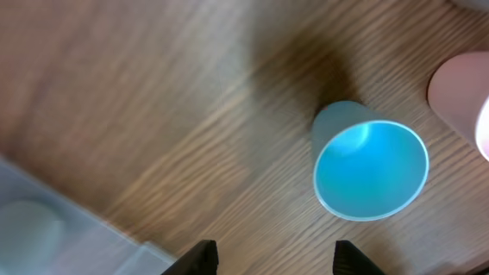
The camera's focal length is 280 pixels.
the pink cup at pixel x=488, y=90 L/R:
right
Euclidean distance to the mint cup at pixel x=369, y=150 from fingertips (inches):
7.3
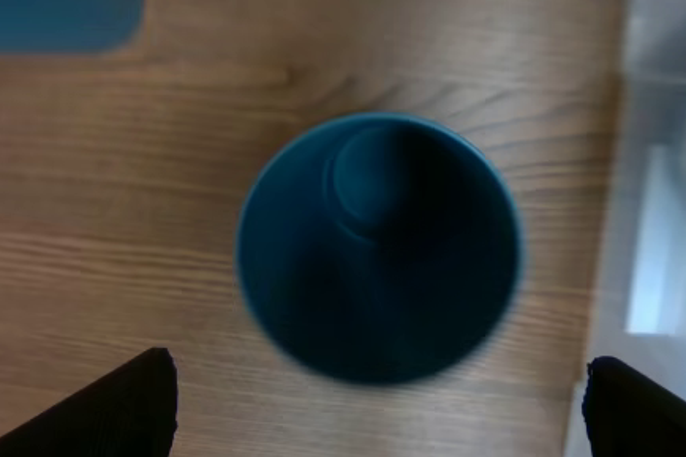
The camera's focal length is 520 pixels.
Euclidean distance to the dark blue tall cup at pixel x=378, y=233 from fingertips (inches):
8.3
